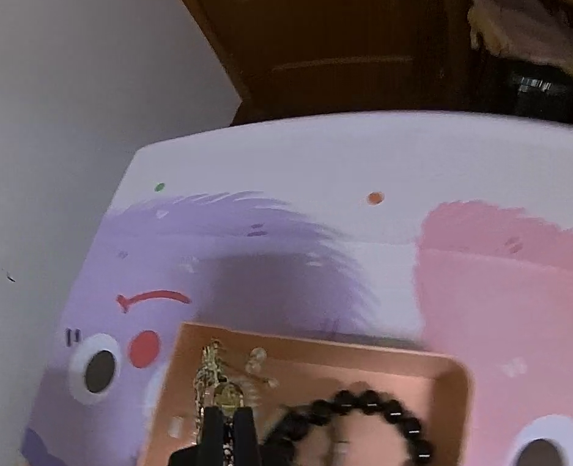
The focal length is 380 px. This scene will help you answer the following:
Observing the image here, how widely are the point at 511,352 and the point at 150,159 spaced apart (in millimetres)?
425

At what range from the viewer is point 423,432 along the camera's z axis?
0.188m

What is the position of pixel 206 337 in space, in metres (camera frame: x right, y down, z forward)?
(-0.052, 0.068, 0.232)

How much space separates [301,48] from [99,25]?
2.341 ft

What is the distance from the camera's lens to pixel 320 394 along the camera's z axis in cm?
22.1

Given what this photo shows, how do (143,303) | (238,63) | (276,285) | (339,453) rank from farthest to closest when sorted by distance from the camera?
(238,63)
(143,303)
(276,285)
(339,453)

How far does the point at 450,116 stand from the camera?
336 millimetres

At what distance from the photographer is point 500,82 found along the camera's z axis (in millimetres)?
827

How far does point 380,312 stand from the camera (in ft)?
0.809

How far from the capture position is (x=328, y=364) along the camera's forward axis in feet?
0.739

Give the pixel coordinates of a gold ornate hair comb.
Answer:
(216, 381)

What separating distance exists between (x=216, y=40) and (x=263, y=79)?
0.817 ft

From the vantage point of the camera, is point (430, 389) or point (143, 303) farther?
point (143, 303)

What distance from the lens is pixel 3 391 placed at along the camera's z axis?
22.52 inches

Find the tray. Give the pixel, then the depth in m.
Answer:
[451,388], 0.187 m

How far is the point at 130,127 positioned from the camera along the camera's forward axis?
96.8 cm

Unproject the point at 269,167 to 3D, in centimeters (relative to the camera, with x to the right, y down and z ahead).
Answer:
(-1.5, -6.4, 36.1)

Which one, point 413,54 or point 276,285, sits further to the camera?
point 413,54

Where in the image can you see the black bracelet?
(352, 448)

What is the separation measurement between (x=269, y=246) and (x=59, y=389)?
240mm
